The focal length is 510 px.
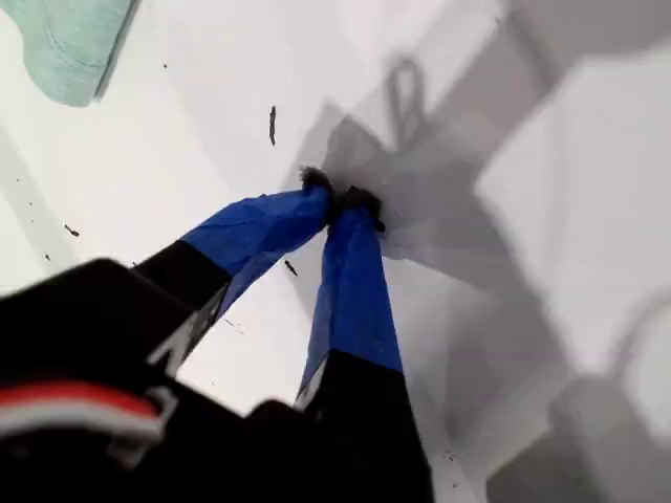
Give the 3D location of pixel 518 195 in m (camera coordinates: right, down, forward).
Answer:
(0.046, -0.014, 0.129)

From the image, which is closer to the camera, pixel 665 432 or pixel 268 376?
pixel 665 432

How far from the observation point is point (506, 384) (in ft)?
0.496

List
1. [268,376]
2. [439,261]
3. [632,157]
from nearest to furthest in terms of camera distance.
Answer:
[632,157], [439,261], [268,376]

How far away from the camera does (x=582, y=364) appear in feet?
0.447

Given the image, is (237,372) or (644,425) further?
(237,372)

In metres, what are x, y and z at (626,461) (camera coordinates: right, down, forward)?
(0.079, 0.057, 0.140)

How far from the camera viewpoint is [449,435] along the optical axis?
0.560ft

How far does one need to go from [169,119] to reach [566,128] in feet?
0.449

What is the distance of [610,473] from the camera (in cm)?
14.3

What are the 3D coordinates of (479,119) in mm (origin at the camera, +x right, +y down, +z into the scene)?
(36, -32, 127)

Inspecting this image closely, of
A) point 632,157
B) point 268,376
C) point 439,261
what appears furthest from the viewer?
point 268,376

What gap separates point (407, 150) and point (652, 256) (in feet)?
0.209

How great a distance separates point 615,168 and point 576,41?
0.029 m

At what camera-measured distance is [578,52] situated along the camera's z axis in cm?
11.0

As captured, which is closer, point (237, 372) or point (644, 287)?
point (644, 287)

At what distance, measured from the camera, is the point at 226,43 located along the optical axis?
0.161m

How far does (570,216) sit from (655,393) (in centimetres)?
5.0

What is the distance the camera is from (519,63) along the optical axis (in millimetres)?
117

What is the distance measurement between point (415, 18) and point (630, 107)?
0.173 feet

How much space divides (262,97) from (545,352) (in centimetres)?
11.2

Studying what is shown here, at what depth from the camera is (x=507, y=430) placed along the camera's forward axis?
15.7cm

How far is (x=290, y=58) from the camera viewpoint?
0.492 ft
